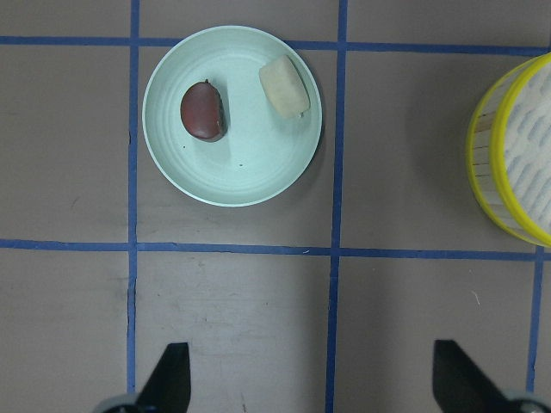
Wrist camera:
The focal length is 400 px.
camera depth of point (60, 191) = 47.5 centimetres
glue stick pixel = not in the image
